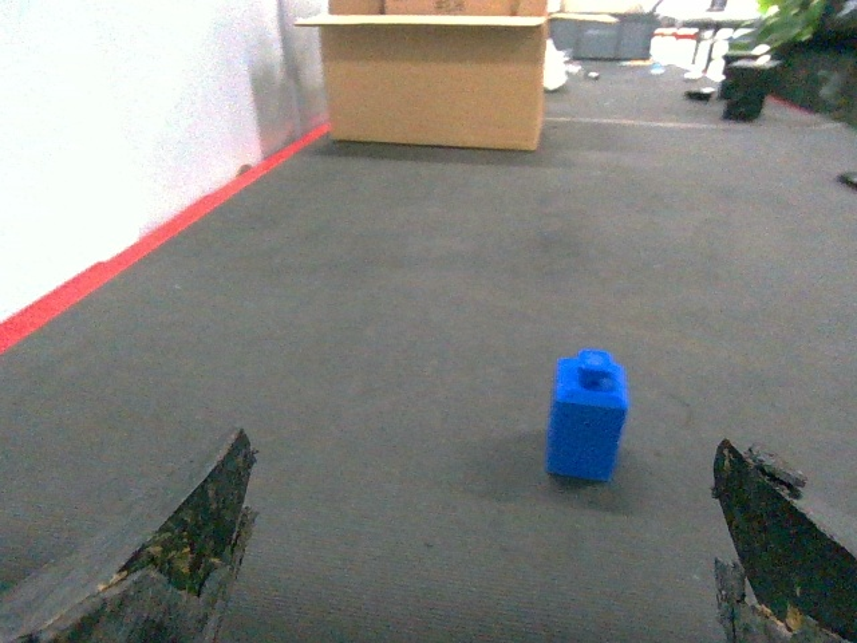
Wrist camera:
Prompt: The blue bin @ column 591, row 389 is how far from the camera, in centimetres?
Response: 35.0 centimetres

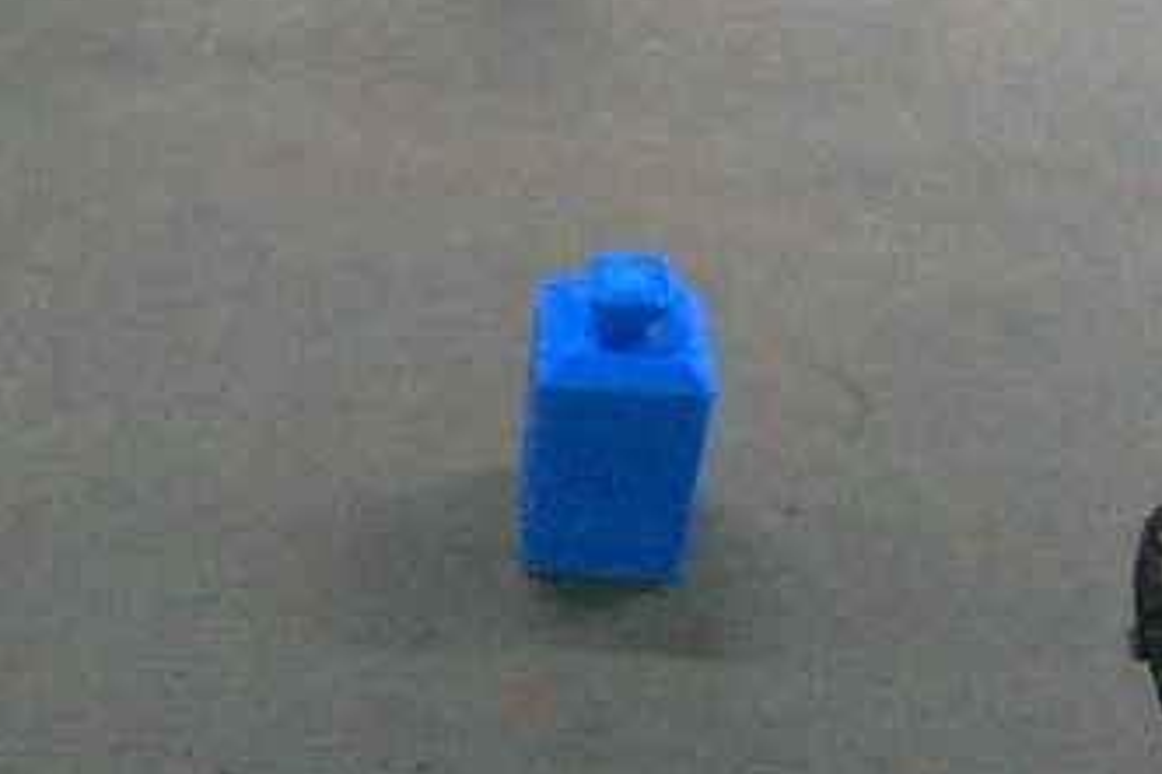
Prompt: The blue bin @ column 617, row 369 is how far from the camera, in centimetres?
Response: 36.2 centimetres

